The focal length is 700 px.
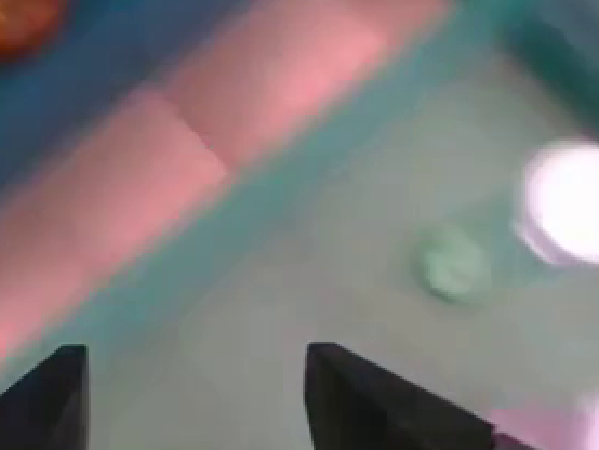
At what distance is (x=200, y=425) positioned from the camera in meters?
0.18

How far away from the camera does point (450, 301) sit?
20.8 centimetres

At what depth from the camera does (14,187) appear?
184mm

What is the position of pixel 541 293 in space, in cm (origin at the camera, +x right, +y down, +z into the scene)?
(6.6, 2.0, 21.5)

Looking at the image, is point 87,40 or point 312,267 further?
point 312,267

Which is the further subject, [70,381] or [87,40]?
[87,40]

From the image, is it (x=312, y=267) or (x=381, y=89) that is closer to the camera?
(x=381, y=89)

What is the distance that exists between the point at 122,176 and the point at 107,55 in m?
0.04

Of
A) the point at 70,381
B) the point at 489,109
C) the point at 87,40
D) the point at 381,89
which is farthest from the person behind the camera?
the point at 489,109

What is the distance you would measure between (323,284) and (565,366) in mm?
70

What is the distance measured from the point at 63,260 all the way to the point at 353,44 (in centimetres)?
11.0

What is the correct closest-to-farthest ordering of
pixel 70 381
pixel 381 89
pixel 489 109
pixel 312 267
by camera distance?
pixel 70 381
pixel 381 89
pixel 312 267
pixel 489 109

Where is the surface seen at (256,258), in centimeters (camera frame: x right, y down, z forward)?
(-1.3, 0.9, 19.7)

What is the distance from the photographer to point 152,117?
201 millimetres

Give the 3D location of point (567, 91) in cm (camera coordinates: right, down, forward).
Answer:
(7.8, -3.9, 23.4)

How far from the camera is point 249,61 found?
21.4 centimetres

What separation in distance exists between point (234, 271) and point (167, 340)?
0.03 meters

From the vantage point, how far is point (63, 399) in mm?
80

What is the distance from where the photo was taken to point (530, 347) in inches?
8.25

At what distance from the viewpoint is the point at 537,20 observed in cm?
22.7

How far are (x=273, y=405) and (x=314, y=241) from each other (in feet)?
0.15

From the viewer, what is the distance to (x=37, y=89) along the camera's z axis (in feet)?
0.47
